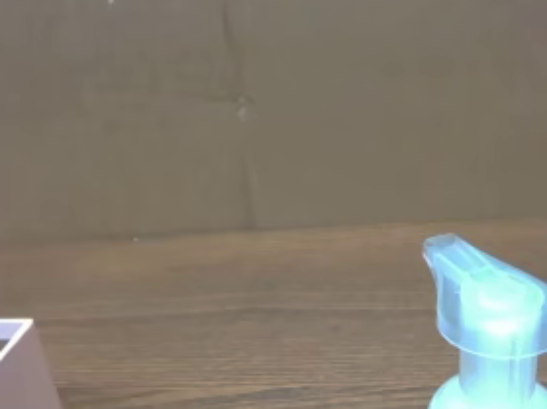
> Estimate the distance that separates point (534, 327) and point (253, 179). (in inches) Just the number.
18.3
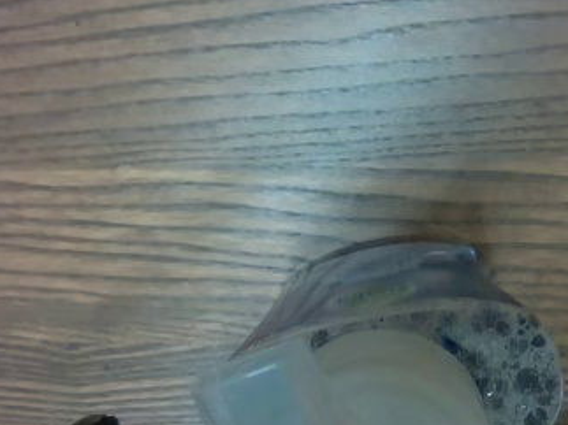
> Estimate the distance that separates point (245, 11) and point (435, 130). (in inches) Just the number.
3.3
